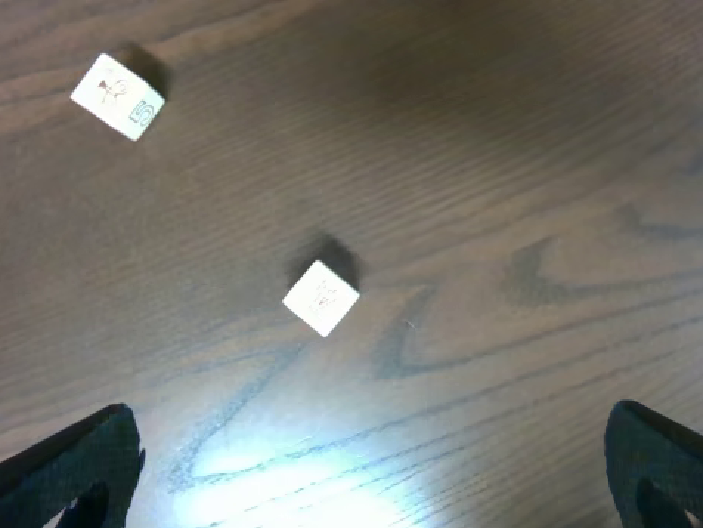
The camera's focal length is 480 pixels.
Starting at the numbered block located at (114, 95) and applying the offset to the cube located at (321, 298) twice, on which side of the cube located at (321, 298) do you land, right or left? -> right
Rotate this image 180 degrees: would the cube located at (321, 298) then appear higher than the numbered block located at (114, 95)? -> yes
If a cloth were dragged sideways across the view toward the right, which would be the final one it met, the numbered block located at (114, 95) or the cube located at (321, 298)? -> the cube
